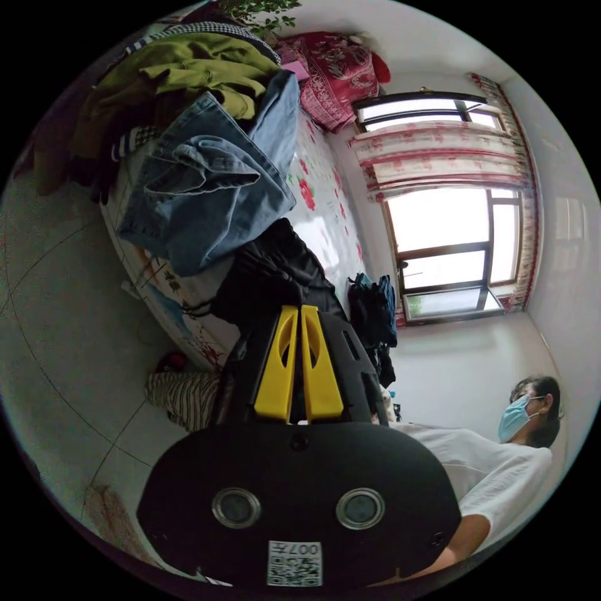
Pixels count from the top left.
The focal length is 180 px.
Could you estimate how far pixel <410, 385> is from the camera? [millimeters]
1828 millimeters.
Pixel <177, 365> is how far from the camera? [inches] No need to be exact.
33 inches.
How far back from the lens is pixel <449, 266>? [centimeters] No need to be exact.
212 centimeters.
